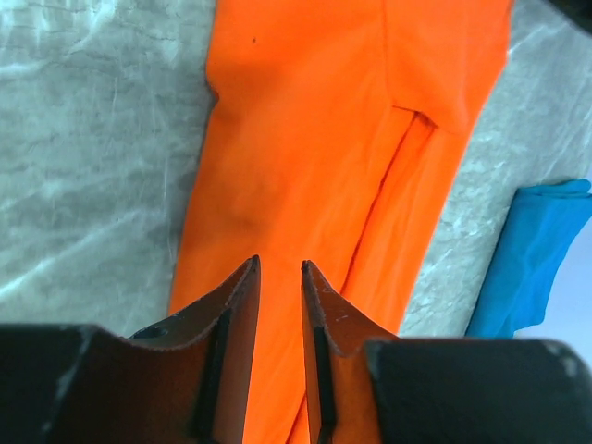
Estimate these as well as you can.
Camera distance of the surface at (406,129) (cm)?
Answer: 25 cm
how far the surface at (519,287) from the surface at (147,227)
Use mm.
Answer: 443 mm
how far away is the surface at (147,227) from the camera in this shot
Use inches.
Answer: 7 in
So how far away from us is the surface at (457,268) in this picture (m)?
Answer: 0.39 m
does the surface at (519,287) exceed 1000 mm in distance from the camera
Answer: no
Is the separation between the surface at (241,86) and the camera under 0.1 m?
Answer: no
